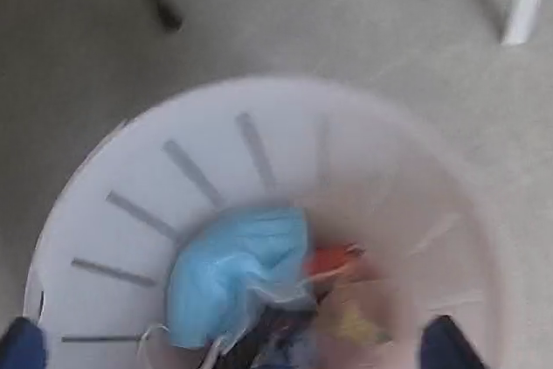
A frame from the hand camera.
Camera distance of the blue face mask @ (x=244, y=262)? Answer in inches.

Close to 15.5 in.

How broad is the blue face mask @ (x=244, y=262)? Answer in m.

roughly 0.104 m

